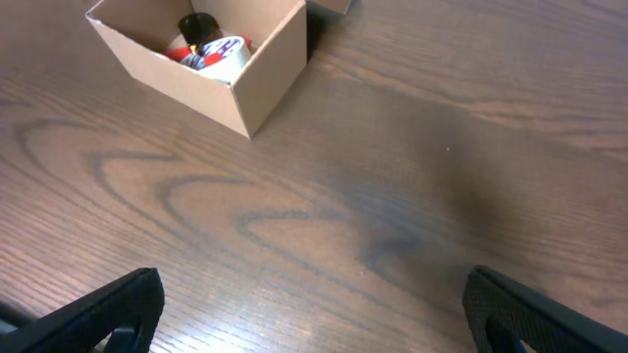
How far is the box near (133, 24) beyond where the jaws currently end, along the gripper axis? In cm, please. 34.2 cm
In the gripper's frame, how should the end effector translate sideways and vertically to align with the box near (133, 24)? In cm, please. left by 21.3 cm, then up by 7.9 cm
